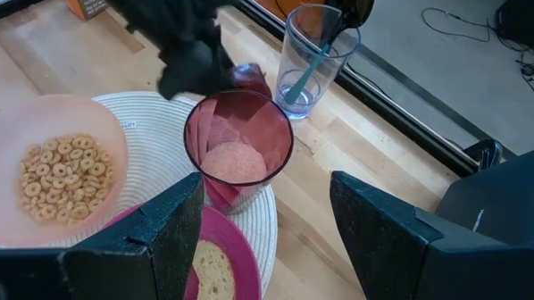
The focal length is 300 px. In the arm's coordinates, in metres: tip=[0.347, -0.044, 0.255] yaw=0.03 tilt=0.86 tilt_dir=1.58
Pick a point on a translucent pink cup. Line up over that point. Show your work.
Translucent pink cup: at (237, 148)
Going straight down, the gripper lands at: (245, 262)
Error right in the picture ~ -0.011 m
Error up in the picture ~ 0.112 m
Picture right, in the arm's axes = (cos(yaw), sin(yaw)) = (cos(0.03), sin(0.03)) = (1.000, 0.030)
Picture up, in the arm's axes = (-sin(yaw), cos(yaw)) = (-0.030, 1.000)
Move = error right * picture right + error up * picture up = -0.011 * (1.000, 0.030) + 0.112 * (-0.030, 1.000) = (-0.014, 0.112) m
Target = tip + move = (0.347, -0.044) + (-0.014, 0.112) = (0.333, 0.068) m
Distance to move = sqrt((-0.014)**2 + 0.112**2) = 0.113 m
Already lined up (within 0.02 m)? 0.113 >= 0.02, so no
